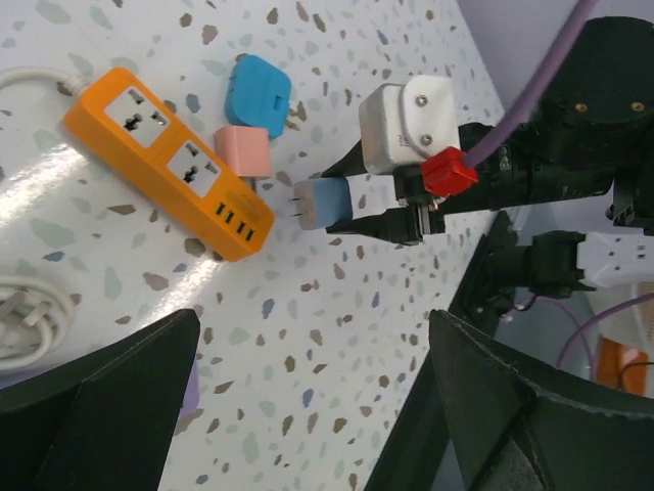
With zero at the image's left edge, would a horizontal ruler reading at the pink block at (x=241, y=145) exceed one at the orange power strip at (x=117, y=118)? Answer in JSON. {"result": "yes"}
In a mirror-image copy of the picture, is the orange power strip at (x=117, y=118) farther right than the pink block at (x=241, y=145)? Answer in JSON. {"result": "yes"}
